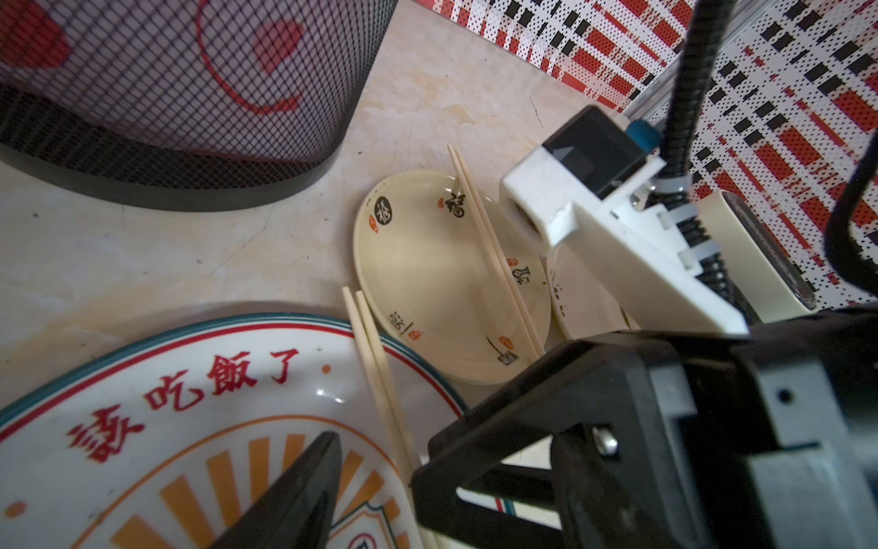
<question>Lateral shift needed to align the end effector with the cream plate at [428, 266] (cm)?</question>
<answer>1 to the left</answer>
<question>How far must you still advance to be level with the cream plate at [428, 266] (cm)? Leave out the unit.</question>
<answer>13</answer>
